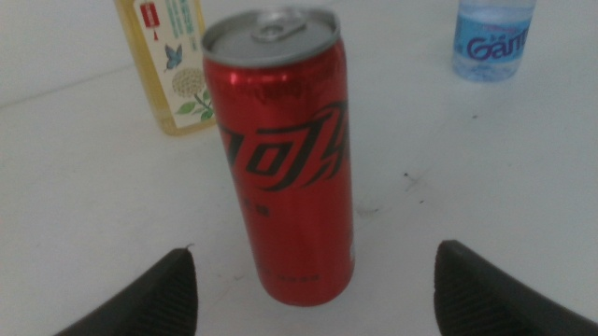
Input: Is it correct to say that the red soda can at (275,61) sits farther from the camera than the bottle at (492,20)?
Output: No.
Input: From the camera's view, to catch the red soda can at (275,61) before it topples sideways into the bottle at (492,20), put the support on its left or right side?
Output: Right.
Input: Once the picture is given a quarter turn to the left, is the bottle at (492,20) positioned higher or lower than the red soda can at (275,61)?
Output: Higher.
